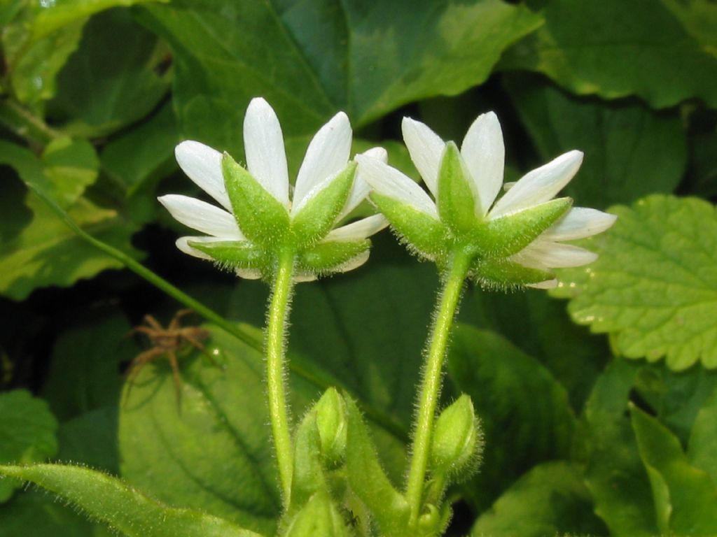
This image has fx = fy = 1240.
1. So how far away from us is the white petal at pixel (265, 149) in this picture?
approximately 7.1 centimetres
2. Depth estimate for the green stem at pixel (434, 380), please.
approximately 6.7 centimetres
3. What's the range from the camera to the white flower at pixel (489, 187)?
approximately 6.9 centimetres
